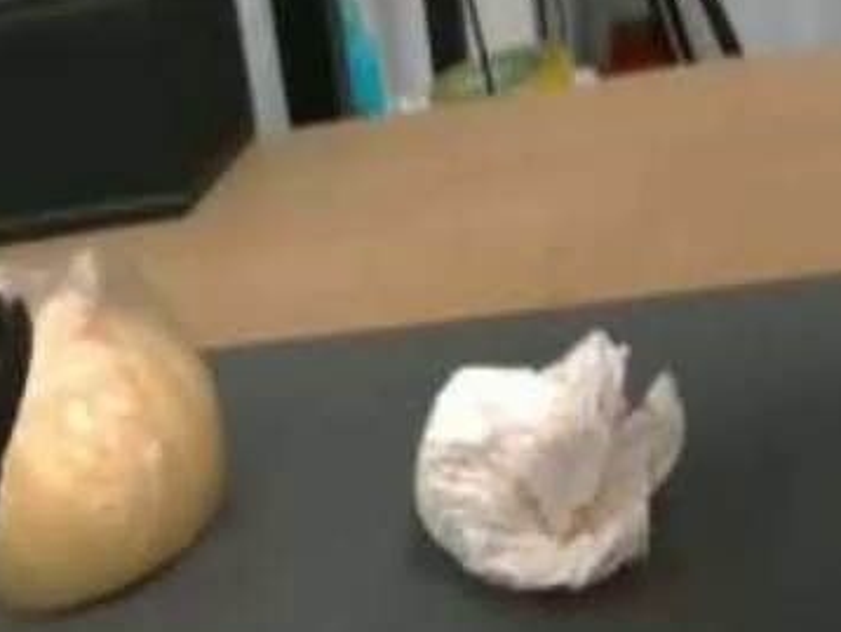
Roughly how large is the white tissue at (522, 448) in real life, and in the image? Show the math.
Physical span ≈ 5.6 cm
Opposite edges: (431, 417), (653, 494)
Span in pixels = √((653 - 431)² + (494 - 417)²) = 235 px
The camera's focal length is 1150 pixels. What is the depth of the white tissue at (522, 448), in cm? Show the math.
Depth = focal length · physical span / span in pixels = 1150 · 5.6 / 235 = 27.4 cm
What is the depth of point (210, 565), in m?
0.315
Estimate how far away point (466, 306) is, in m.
0.421
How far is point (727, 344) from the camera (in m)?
0.358
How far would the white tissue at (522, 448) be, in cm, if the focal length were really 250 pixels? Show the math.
Depth = focal length · physical span / span in pixels = 250 · 5.6 / 235 = 6.0 cm
